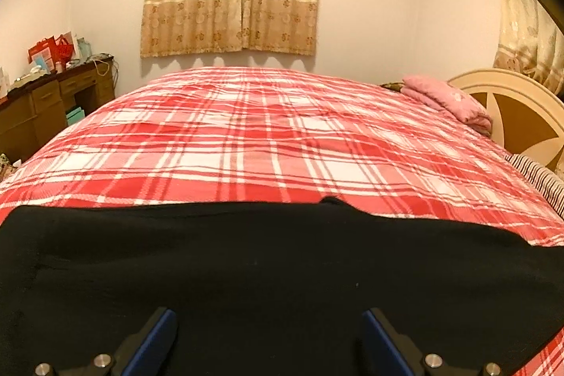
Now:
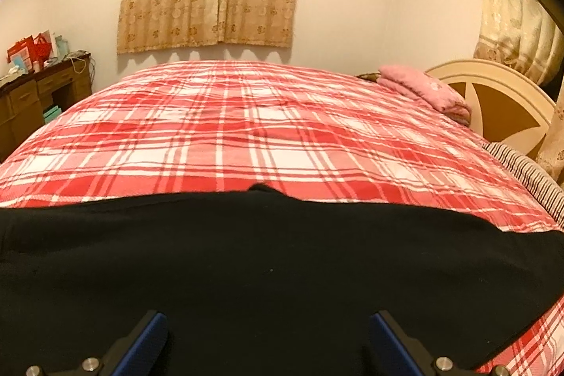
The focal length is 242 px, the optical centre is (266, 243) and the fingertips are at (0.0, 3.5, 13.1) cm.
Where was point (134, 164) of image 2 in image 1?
[188, 168]
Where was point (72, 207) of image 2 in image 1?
[123, 209]
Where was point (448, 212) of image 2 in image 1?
[484, 227]
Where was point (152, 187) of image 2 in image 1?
[214, 193]
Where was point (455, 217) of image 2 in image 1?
[486, 231]
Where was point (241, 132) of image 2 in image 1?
[293, 141]
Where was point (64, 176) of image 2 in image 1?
[108, 176]
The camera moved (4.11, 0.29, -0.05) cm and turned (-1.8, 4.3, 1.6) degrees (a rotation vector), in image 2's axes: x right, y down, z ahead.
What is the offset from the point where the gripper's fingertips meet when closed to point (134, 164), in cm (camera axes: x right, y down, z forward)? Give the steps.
Same point in image 1: (188, 168)
Lens distortion: too large to triangulate
Depth by eye ≈ 21.7 cm
Right of the camera ≈ -13.8 cm
Down from the camera ≈ -8.2 cm
Offset = (right, down, depth) - fingertips = (-13.8, -8.2, 21.7) - (0.0, 3.5, 13.1) = (-13.8, -11.7, 8.6) cm
Would the fingertips close on that exact spot? no
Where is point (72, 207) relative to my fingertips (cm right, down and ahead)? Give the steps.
Same point in image 1: (123, 209)
Lens distortion: too large to triangulate
Depth by eye ≈ 14.7 cm
Right of the camera ≈ -15.6 cm
Down from the camera ≈ -2.9 cm
Offset = (right, down, depth) - fingertips = (-15.6, -2.9, 14.7) - (0.0, 3.5, 13.1) = (-15.6, -6.4, 1.6) cm
Would the fingertips close on that exact spot? no
